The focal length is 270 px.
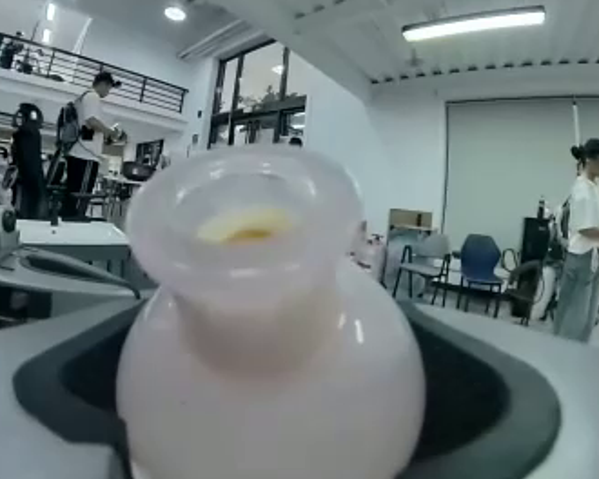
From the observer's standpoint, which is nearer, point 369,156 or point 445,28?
point 445,28

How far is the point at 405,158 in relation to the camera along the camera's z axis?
3.69 meters

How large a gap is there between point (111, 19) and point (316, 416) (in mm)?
8903

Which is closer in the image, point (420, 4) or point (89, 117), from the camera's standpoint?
point (420, 4)

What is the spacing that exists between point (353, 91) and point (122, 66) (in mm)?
6634

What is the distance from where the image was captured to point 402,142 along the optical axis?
3676mm

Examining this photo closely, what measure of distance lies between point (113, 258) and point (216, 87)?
709.5 centimetres

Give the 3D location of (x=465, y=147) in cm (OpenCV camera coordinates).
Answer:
(227.5, -113.7, 326.3)

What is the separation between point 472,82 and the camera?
288.8cm

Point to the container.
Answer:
(269, 343)

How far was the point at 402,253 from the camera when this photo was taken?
328.3 centimetres

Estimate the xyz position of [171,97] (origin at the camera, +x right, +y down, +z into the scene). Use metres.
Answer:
(-3.854, -4.135, 6.850)

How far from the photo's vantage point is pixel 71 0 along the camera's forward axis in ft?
12.08

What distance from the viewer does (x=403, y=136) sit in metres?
3.65

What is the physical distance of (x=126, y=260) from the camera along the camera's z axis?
118.6 cm

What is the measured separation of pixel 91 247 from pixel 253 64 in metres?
6.50

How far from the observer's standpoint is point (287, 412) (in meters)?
0.08

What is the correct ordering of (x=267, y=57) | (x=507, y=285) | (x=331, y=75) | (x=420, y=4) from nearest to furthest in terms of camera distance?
(x=420, y=4)
(x=507, y=285)
(x=331, y=75)
(x=267, y=57)
